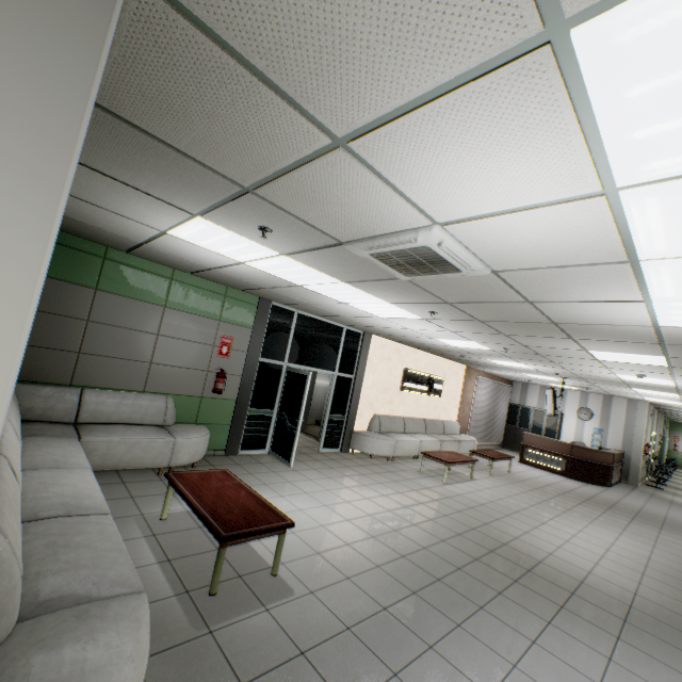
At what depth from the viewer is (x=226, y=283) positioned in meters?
6.41

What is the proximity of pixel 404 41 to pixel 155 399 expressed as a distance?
236 inches

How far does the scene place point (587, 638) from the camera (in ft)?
11.1

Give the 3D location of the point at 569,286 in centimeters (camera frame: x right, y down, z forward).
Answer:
(209, -50, 312)

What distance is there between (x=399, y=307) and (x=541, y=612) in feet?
13.5

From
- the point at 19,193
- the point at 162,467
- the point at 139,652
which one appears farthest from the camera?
the point at 162,467

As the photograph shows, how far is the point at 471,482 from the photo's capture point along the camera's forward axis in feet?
28.5

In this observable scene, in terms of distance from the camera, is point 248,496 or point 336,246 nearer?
point 336,246

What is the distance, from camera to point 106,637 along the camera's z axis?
166 centimetres

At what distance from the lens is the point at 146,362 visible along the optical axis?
5.79 metres

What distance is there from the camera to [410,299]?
189 inches

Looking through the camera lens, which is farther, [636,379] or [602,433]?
[602,433]

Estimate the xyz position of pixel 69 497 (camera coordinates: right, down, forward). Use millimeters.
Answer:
(-2291, 1319, 2881)

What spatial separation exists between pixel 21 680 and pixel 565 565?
6.09 metres

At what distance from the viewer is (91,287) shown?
5.19 metres

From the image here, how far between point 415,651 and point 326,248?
360 centimetres

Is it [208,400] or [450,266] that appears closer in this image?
[450,266]

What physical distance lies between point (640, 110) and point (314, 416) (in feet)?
39.5

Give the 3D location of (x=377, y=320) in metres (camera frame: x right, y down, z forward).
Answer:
(0.76, -0.43, 7.06)

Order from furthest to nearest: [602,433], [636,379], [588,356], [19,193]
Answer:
[602,433] → [636,379] → [588,356] → [19,193]

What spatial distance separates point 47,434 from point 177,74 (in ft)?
15.4

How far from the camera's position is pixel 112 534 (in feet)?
8.28

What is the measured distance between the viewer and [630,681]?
9.64 feet
